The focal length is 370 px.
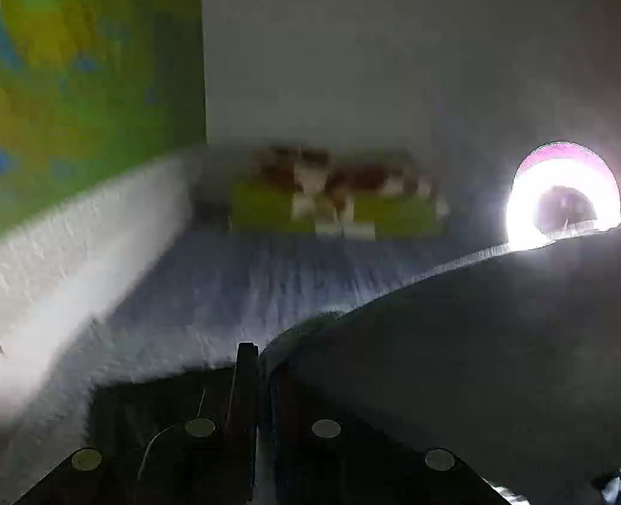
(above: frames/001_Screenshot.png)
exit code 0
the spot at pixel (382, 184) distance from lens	1545 mm
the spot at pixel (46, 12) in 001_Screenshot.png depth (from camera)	469 mm
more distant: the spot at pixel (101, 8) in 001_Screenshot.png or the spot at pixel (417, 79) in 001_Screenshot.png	the spot at pixel (417, 79) in 001_Screenshot.png
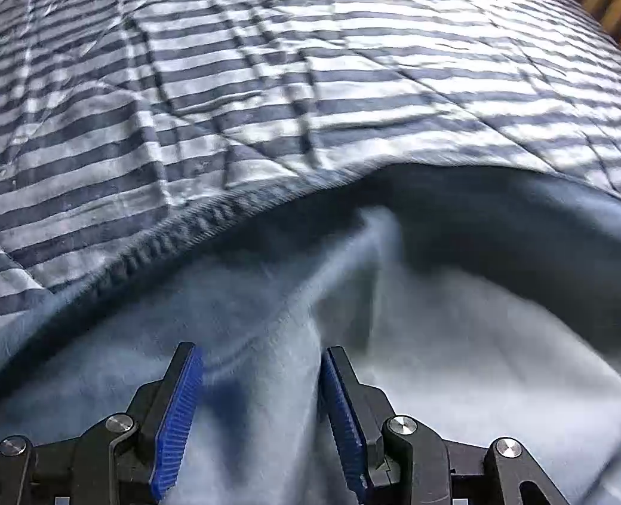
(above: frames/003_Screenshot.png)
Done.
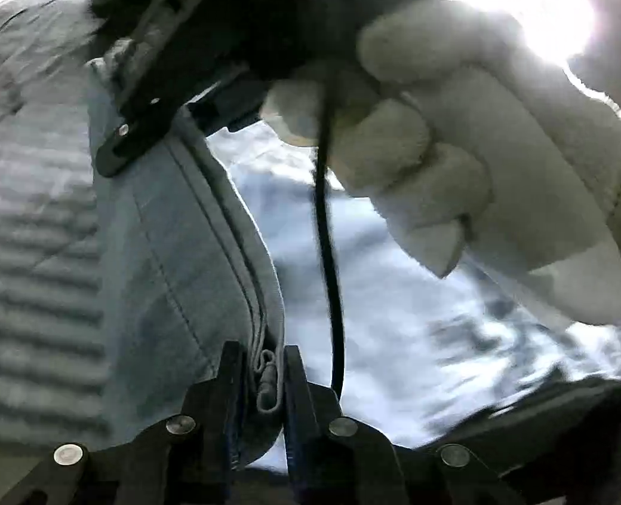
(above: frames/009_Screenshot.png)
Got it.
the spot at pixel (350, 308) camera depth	294 mm
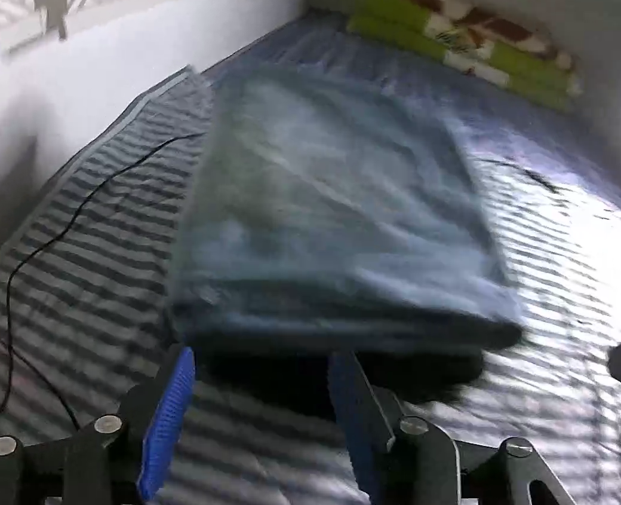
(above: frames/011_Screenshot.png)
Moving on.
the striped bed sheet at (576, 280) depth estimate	491 mm
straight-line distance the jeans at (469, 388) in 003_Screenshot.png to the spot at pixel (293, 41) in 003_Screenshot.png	229 mm
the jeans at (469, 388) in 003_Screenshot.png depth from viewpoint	131 mm
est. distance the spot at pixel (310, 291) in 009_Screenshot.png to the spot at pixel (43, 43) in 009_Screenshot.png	511 mm
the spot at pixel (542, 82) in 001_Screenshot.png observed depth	1447 mm
